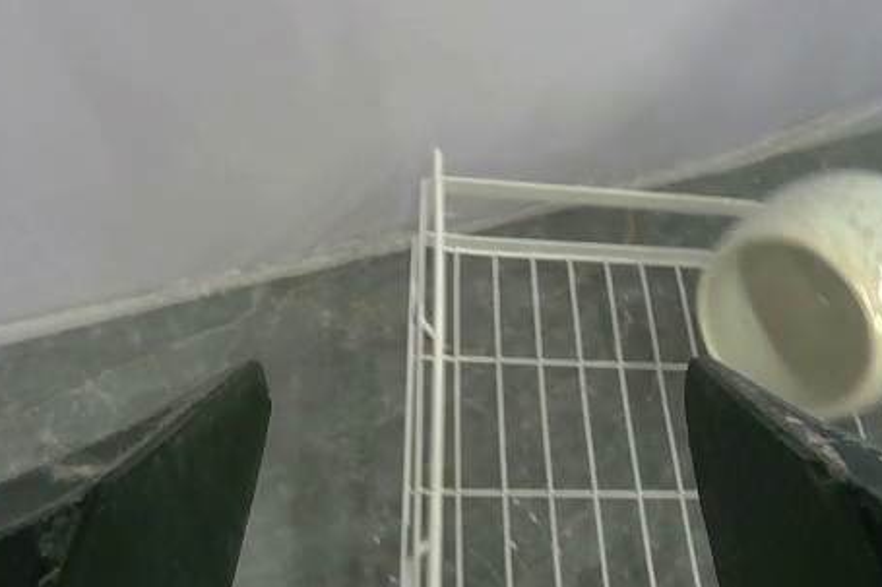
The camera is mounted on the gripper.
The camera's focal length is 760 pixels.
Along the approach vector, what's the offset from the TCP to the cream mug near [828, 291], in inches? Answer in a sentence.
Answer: Measured along the approach axis, the fingertips are short of the cream mug near [828, 291] by 3.6 inches.
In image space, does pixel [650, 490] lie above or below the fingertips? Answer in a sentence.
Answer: In the frame, pixel [650, 490] is below the fingertips.
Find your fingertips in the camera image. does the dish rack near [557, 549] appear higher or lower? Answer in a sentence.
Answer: The dish rack near [557, 549] is lower in the camera image.
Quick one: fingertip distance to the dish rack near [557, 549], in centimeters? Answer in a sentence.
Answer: The gap from the gripper tips to the dish rack near [557, 549] is around 33.6 centimeters.
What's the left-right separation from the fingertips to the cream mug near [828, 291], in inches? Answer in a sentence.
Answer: The sideways correction needed to align the end effector with the cream mug near [828, 291] is 5.1 inches right.
